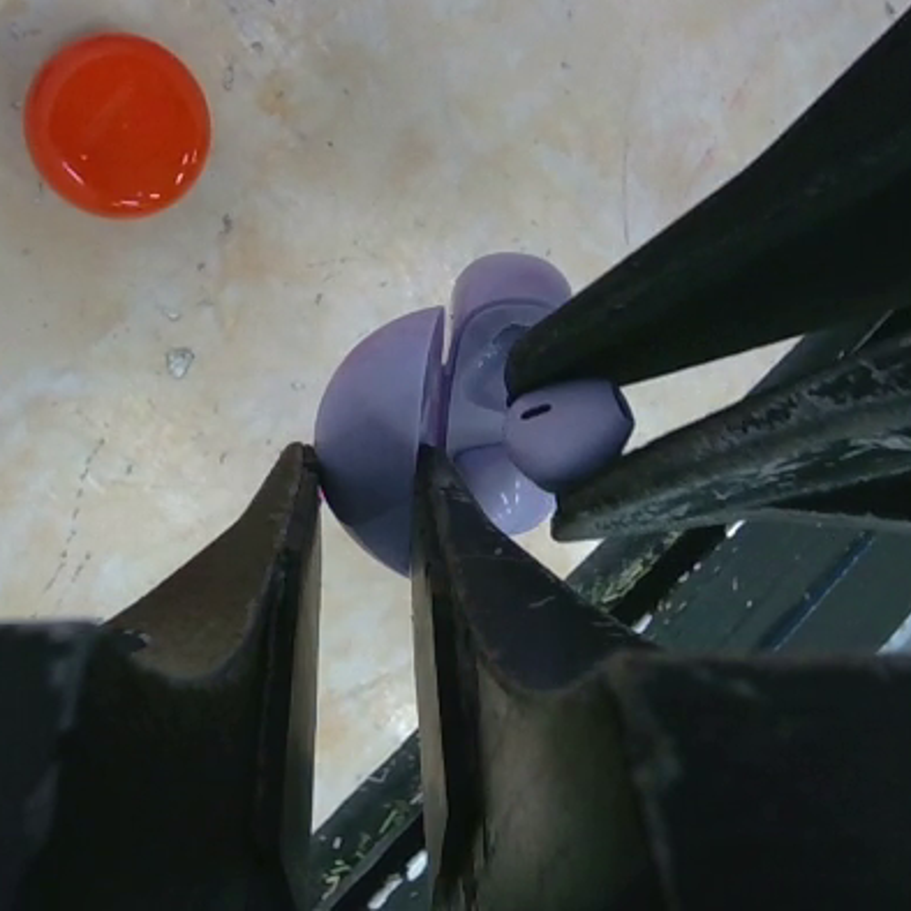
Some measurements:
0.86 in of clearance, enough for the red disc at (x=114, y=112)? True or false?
False.
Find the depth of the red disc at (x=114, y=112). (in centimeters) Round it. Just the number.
24
